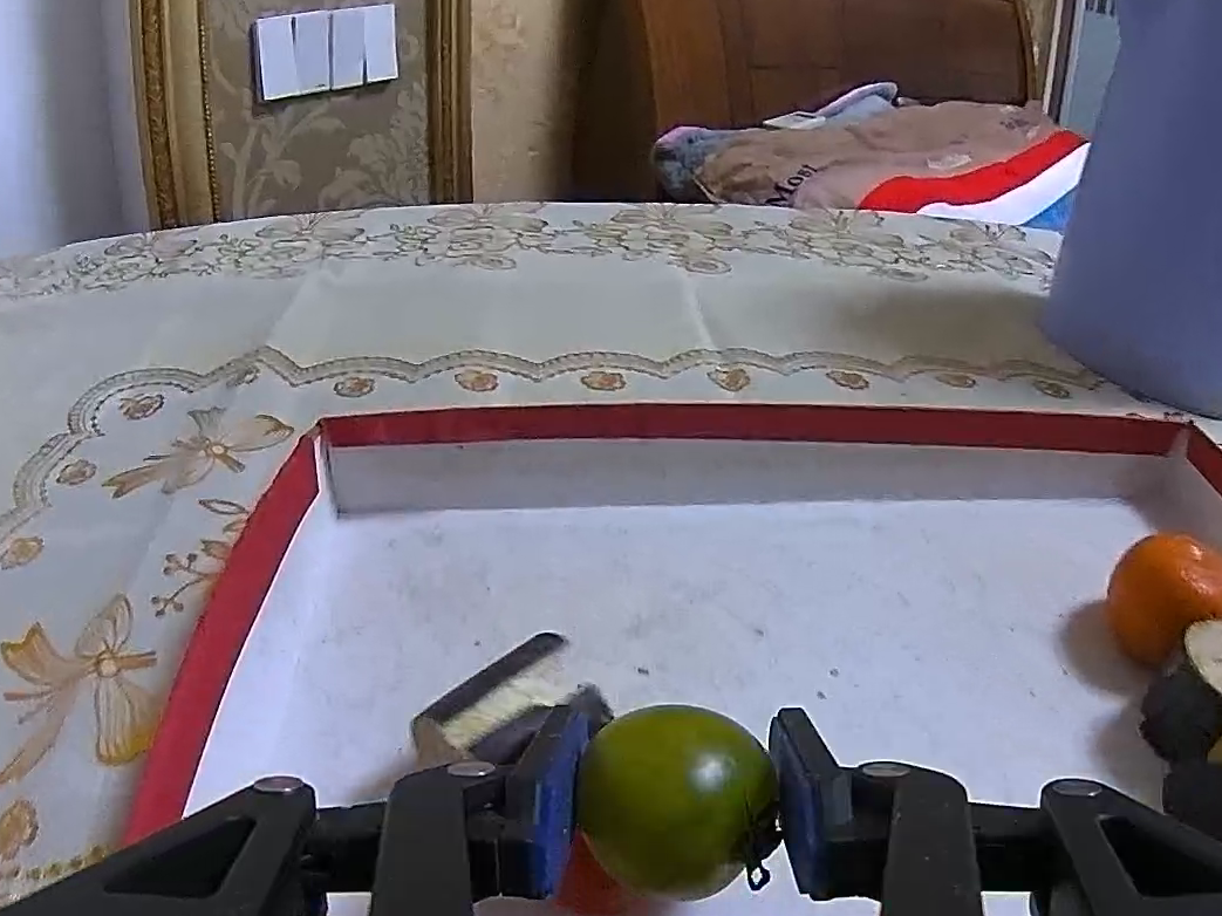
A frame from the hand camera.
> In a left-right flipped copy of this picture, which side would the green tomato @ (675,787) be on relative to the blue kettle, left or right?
Right.
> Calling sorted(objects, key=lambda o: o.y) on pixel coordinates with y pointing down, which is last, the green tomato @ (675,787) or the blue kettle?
The green tomato.
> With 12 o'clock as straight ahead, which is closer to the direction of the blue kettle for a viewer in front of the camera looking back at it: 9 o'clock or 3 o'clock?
9 o'clock.
